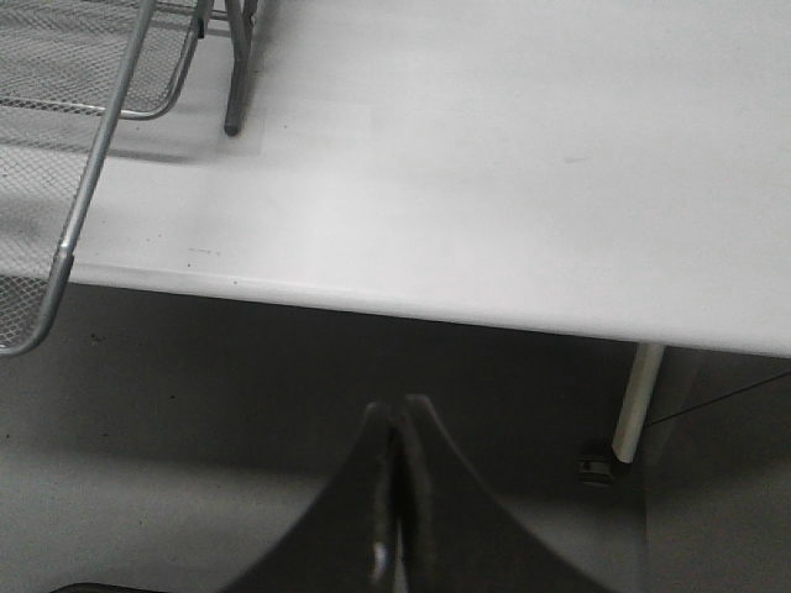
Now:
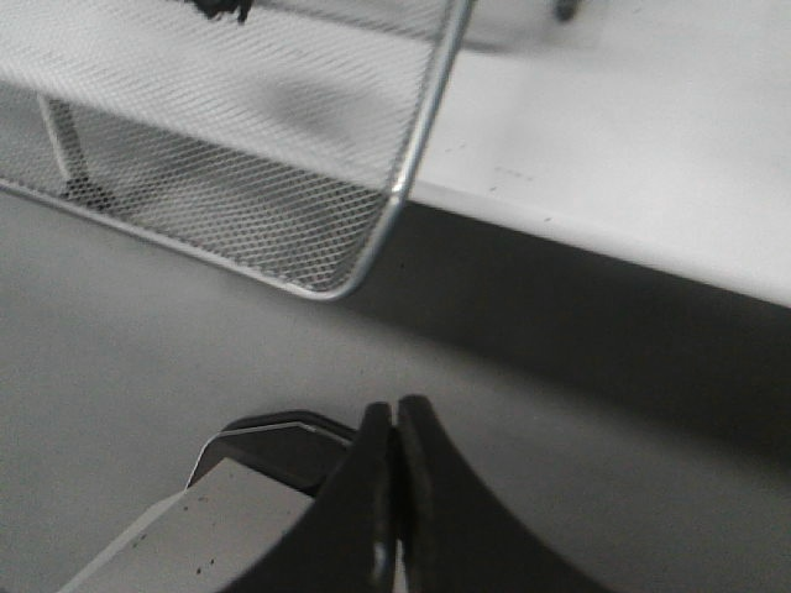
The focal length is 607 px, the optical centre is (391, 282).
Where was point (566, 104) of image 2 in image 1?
[241, 195]
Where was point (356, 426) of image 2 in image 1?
[141, 585]
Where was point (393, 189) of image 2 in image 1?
[62, 247]
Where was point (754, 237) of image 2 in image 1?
[387, 273]
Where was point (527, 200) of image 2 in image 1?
[218, 270]
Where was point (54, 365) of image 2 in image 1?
out of view
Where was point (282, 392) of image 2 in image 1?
[47, 569]
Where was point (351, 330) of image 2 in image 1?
[124, 478]
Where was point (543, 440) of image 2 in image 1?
hidden
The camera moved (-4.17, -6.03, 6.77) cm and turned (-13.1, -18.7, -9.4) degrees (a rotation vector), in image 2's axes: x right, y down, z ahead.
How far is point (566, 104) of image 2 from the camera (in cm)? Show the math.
Match in image 1: (241, 195)
Lens distortion: small
Corrected for the turn = (241, 195) rotated by (13.1, 18.7, 9.4) degrees = (468, 41)
Parallax in x = 468 - 566 = -98 px
Pixels from centre = 468 - 391 = 77 px
Depth = (focal length * move right - pixels from centre * move ahead) / parallax = (607 * (-4.17) - 77 * 6.77) / (-98) = (-2531.19 - 521.29) / (-98) = -3052.48 / (-98) = 31.1 cm
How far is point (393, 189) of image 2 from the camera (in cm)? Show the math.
Match in image 1: (62, 247)
Lens distortion: small
Corrected for the turn = (62, 247) rotated by (13.1, 18.7, 9.4) degrees = (298, 79)
Parallax in y = 79 - 189 = -110 px
Pixels from centre = 79 - 282 = -203 px
Depth = (focal length * move down - pixels from centre * move ahead) / parallax = (607 * (-6.03) - (-203) * 6.77) / (-110) = (-3660.21 - (-1374.31)) / (-110) = -2285.9 / (-110) = 20.8 cm
